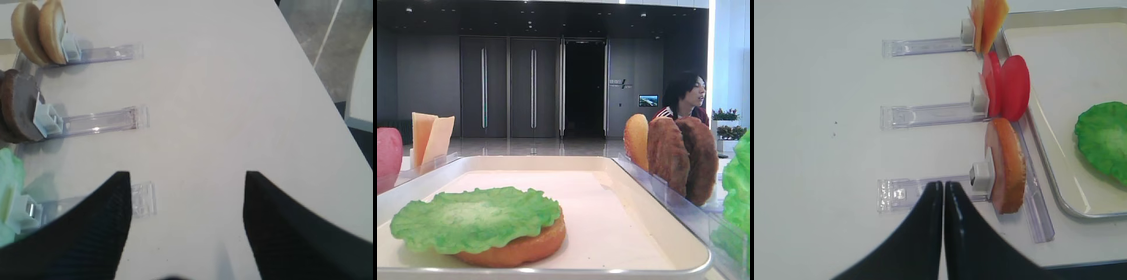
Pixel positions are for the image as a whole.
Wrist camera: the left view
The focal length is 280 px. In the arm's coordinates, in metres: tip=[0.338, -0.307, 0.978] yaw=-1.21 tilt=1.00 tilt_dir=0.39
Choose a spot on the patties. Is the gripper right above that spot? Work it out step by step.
Patties: pixel (18, 111)
Going straight down, the gripper lands at: (195, 274)
Error right in the image ≈ -0.197 m
Error up in the image ≈ 0.158 m
Image right, in the arm's axes = (cos(yaw), sin(yaw)) = (cos(-1.21), sin(-1.21)) = (0.353, -0.936)
Image up, in the arm's axes = (-sin(yaw), cos(yaw)) = (0.936, 0.353)
Move = error right · image right + error up · image up = -0.197 · (0.353, -0.936) + 0.158 · (0.936, 0.353) = (0.078, 0.240) m
Goal = tip + move = (0.338, -0.307) + (0.078, 0.240) = (0.416, -0.067) m
Distance to move = √(0.078² + 0.240²) = 0.252 m
Lined up (within 0.02 m)? 0.252 ≥ 0.02, so no
